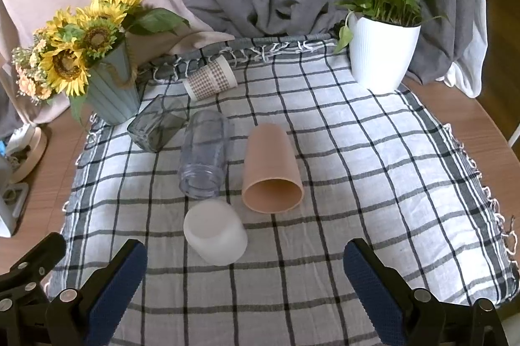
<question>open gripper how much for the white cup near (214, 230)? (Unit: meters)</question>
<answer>The real-world width of the white cup near (214, 230) is close to 0.059 m.</answer>
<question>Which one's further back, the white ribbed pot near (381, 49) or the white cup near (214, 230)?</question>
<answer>Of the pair the white ribbed pot near (381, 49) and the white cup near (214, 230), the one farther out is the white ribbed pot.</answer>
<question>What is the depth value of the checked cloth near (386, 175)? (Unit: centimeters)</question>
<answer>The range from the camera to the checked cloth near (386, 175) is 33.4 cm.</answer>
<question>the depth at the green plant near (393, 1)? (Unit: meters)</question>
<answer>Looking through the camera, the green plant near (393, 1) is about 0.320 m away.</answer>
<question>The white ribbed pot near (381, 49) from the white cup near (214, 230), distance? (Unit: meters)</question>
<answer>The 3D distance between the white ribbed pot near (381, 49) and the white cup near (214, 230) comes to 0.391 m.</answer>
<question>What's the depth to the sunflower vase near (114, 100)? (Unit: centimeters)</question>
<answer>The sunflower vase near (114, 100) has a depth from the camera of 45.1 cm.</answer>
